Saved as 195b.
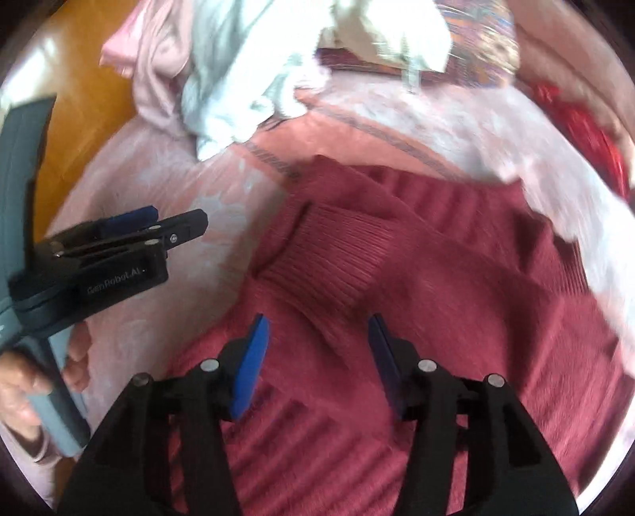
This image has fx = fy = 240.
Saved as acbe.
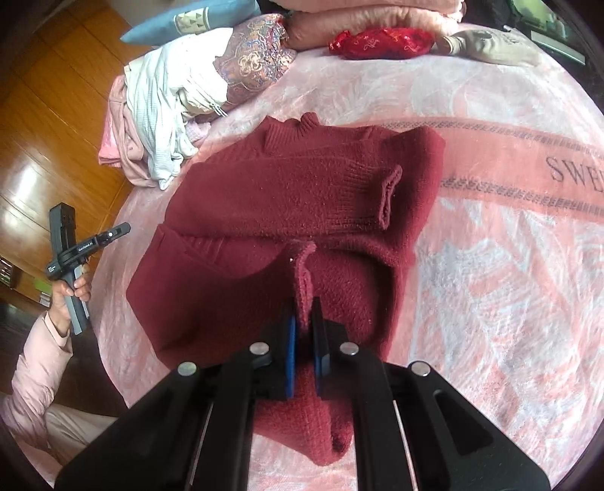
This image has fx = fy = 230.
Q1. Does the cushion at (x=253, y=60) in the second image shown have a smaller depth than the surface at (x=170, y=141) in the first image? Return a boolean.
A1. false

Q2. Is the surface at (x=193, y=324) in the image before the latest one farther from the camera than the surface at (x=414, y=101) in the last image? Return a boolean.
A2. false

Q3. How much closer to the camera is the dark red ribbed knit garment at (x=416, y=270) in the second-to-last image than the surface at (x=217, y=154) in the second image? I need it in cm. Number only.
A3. 28.7

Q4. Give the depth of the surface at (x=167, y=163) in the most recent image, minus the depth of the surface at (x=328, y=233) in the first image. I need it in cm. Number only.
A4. 33.3

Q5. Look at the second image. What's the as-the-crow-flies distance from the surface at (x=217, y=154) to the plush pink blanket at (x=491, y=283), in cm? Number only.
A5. 51.6

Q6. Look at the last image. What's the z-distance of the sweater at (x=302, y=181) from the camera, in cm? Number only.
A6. 28.0

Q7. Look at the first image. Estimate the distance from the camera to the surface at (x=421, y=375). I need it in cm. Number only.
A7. 7.2

